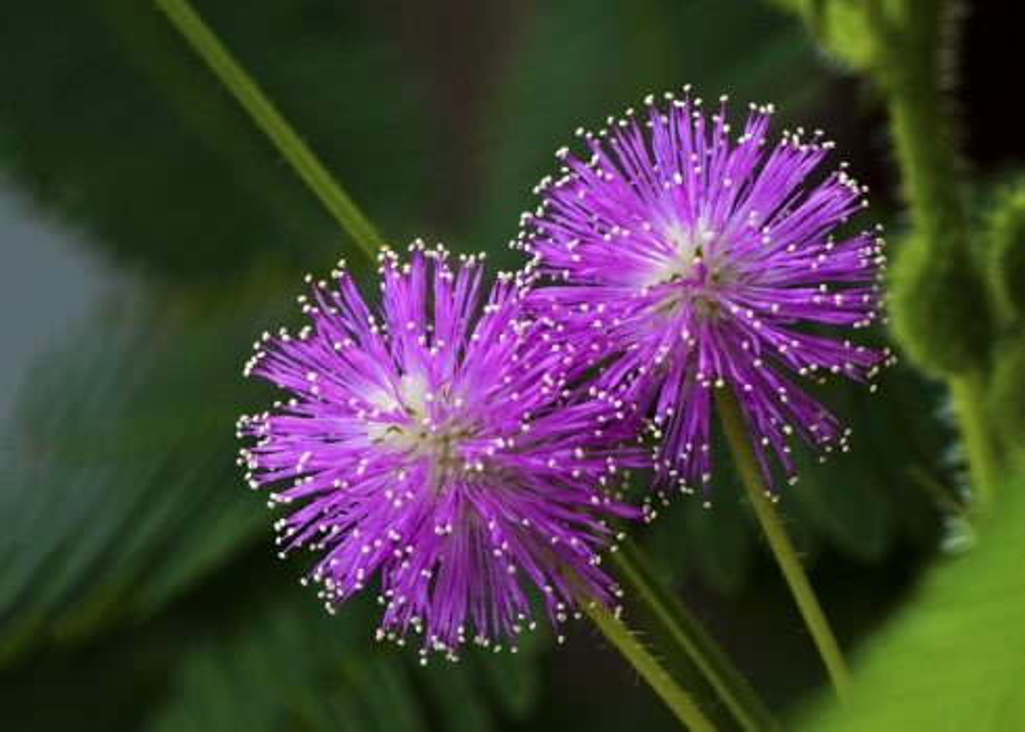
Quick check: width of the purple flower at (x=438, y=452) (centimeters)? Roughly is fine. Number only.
2
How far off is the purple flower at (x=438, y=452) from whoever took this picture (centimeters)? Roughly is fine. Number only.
9
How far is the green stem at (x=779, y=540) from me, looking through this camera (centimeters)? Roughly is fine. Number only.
8
